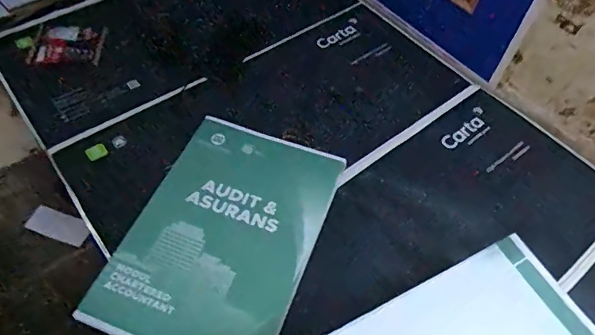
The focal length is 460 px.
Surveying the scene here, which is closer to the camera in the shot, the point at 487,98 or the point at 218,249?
the point at 218,249

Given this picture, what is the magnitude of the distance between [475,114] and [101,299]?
1.909ft

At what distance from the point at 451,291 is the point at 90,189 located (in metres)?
0.601

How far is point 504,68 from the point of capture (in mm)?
716

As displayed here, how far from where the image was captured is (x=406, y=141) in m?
0.671

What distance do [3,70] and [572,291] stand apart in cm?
86.6

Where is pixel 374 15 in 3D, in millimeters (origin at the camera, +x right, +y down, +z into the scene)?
(142, -279, 839)

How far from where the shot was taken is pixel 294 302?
531 millimetres

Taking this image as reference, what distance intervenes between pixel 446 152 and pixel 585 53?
0.222 meters

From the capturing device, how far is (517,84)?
711mm

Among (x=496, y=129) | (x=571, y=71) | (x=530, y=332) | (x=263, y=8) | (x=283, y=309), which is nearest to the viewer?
(x=530, y=332)

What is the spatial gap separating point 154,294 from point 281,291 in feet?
0.477

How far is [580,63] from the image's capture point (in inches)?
24.36

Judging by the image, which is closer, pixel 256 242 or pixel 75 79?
pixel 256 242

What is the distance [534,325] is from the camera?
40.3 cm

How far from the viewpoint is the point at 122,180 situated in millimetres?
799

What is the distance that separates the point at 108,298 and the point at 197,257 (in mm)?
105

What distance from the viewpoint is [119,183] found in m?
0.797

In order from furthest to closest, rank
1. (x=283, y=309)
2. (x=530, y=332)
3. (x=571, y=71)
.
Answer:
(x=571, y=71) → (x=283, y=309) → (x=530, y=332)

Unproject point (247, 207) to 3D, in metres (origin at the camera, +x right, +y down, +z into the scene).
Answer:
(-0.066, 0.052, 0.591)

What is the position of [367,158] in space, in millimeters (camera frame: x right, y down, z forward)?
(99, -13, 650)

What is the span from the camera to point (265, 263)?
0.550 meters

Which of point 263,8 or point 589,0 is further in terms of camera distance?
point 263,8
